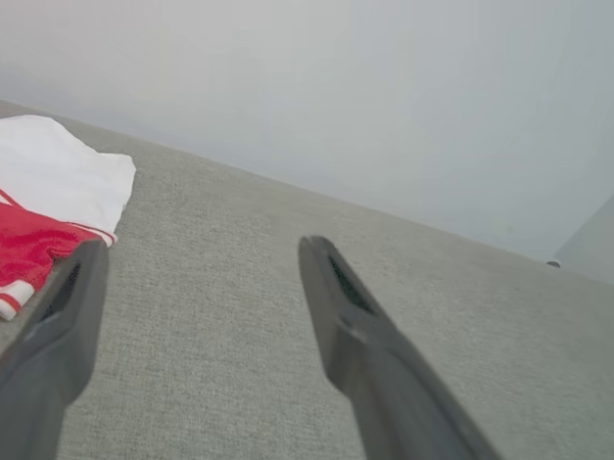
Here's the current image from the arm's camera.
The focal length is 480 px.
**What's the range from the camera to the spot at pixel [237, 280]?**
roughly 32.0 cm

**What's the range from the camera to the spot at pixel [202, 408]?**
roughly 23.8 cm

**What's the range from the camera to the spot at pixel [387, 452]?**
roughly 7.0 cm

**What's the range from the camera to the spot at pixel [213, 217]?**
roughly 36.8 cm

**What's the range from the camera to the spot at pixel [492, 339]?**
roughly 40.0 cm

